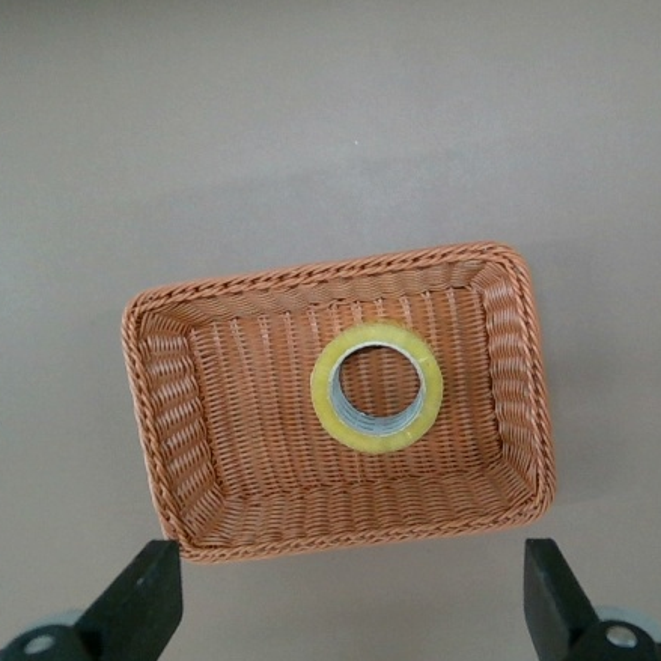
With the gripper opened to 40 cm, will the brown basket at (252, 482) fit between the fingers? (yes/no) yes
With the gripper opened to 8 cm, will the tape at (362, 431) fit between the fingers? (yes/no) no
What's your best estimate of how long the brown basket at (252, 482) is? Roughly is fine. 34 cm
